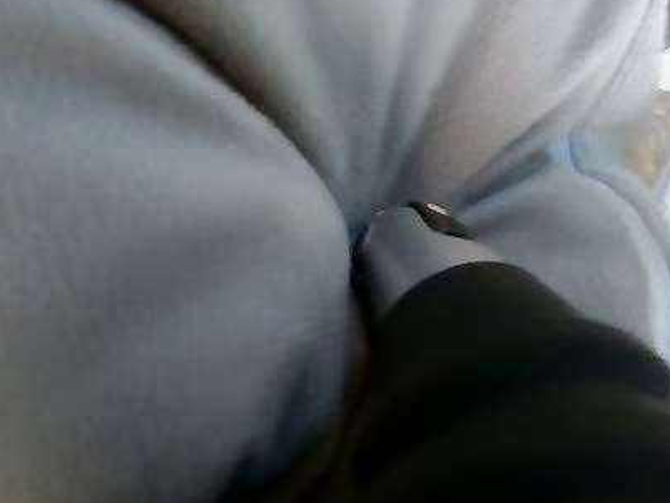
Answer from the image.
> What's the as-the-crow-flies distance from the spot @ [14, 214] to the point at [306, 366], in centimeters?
4.1 cm
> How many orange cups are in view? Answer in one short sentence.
There are no orange cups in view.
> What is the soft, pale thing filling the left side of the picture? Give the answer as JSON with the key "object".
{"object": "grey fabric"}
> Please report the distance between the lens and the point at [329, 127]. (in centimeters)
8.1 cm
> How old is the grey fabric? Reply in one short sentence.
I can't tell the fabric's age from this photo.
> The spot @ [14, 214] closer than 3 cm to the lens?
No
